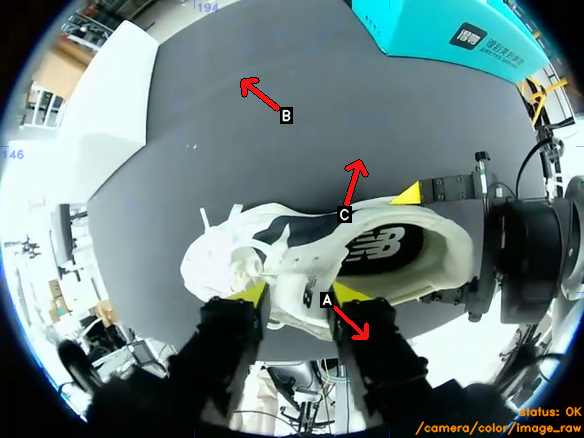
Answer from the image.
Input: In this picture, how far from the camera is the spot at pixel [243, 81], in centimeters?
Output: Approx. 21.0 cm.
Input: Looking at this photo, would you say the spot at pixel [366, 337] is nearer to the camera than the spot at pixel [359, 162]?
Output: Yes.
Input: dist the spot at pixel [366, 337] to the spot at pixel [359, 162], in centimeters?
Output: Approx. 17.6 cm.
